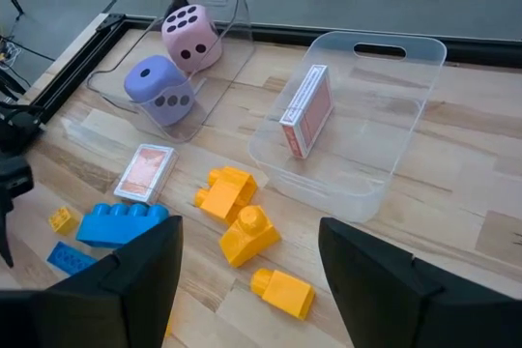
Question: If the gripper moved sideways into the red-backed card deck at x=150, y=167, which side of the gripper, right or left, would trail behind the contact, as the camera sees it?
Options: right | left
Answer: right

Question: As a diptych made by cutting this image in two, which panel shows the red-backed card deck, right or left?
Options: left | right
Answer: left

Question: Which side edge of the image is the purple die at x=157, y=85 not close to, left or right?
Options: left | right
Answer: right

Question: If each half of the frame held a separate inventory, which half's inventory, right or left, would be missing the purple die at x=157, y=85?
Options: left | right
Answer: right

